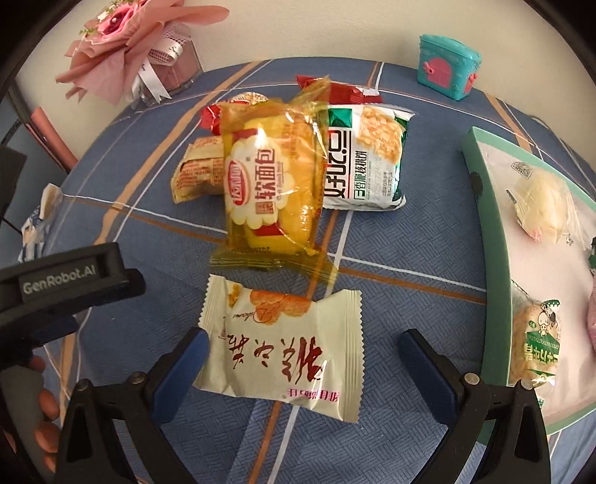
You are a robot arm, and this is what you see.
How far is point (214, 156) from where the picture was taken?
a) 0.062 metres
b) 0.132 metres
b)
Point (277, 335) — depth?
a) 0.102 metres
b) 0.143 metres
a)
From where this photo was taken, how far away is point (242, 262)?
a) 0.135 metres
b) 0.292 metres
a)
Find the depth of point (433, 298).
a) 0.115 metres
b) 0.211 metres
a)
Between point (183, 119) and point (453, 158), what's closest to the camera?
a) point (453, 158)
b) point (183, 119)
a)
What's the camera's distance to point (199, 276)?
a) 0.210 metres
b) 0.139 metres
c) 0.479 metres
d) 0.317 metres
b)
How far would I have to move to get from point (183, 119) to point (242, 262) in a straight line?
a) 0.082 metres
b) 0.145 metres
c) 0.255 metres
c)
